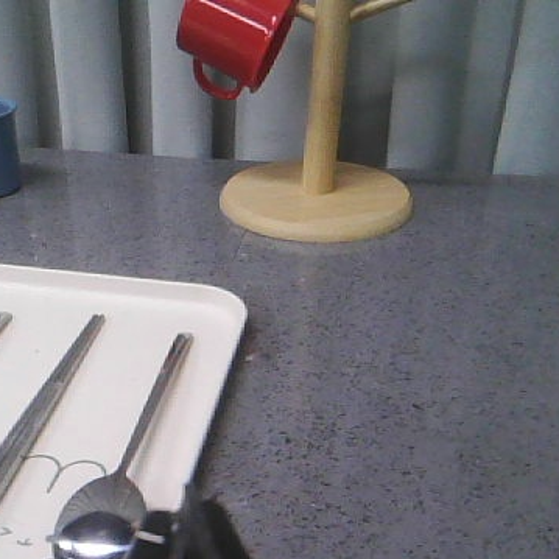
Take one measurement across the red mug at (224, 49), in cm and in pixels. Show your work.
Real size ≈ 6.8 cm
Edge pixels: (184, 49), (279, 49)
Size in pixels = 279 - 184 = 95 px
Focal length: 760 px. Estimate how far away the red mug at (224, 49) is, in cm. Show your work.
Depth = focal length · real size / size in pixels = 760 · 6.8 / 95 = 54.4 cm
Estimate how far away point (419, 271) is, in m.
0.511
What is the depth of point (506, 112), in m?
0.649
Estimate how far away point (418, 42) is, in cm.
62.6
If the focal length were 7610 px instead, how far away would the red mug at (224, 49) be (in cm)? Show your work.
Depth = focal length · real size / size in pixels = 7610 · 6.8 / 95 = 544.7 cm
